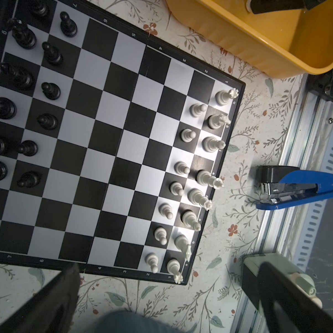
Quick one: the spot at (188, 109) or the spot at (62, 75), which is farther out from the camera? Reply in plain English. Between the spot at (188, 109) and the spot at (62, 75), the one that lies farther from the camera is the spot at (188, 109).
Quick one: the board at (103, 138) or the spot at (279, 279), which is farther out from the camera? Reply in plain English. Between the board at (103, 138) and the spot at (279, 279), the one that lies farther from the camera is the board at (103, 138).
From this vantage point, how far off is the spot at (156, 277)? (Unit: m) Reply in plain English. Measured from the camera, the spot at (156, 277) is 0.256 metres away.
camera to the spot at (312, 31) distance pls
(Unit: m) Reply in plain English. The spot at (312, 31) is at a depth of 0.269 metres.
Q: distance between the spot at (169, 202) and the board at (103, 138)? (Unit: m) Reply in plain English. As the crow flies, the spot at (169, 202) to the board at (103, 138) is 0.112 metres.
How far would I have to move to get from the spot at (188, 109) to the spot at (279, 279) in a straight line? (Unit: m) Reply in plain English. As the crow flies, the spot at (188, 109) to the spot at (279, 279) is 0.199 metres.
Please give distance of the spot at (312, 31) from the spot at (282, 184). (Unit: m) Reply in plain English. The Euclidean distance from the spot at (312, 31) to the spot at (282, 184) measures 0.213 metres.
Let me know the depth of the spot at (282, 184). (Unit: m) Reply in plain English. The estimated depth of the spot at (282, 184) from the camera is 0.283 metres.
